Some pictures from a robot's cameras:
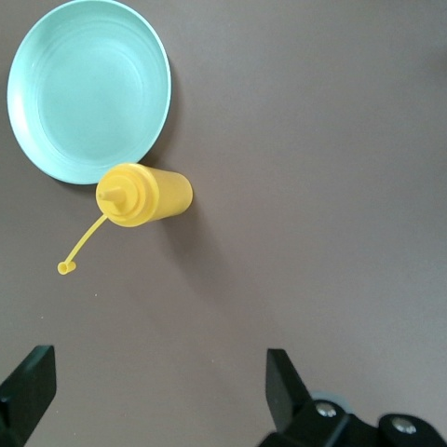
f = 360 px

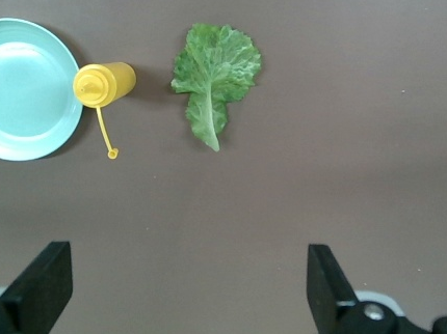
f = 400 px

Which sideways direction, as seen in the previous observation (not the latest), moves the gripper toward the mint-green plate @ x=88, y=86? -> left
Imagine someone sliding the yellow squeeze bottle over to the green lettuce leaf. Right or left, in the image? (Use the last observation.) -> right
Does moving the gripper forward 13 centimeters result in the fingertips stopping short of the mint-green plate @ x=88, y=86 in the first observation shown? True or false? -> true
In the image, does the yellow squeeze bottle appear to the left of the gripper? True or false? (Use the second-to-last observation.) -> true
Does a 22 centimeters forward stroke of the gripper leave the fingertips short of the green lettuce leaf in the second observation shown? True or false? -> true
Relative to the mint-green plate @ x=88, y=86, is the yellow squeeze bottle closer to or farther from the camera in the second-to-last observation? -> closer
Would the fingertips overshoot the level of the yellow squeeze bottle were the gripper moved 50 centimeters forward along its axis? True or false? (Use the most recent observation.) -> true
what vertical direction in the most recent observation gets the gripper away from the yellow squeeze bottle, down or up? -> down
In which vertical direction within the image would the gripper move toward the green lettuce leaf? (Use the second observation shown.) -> up
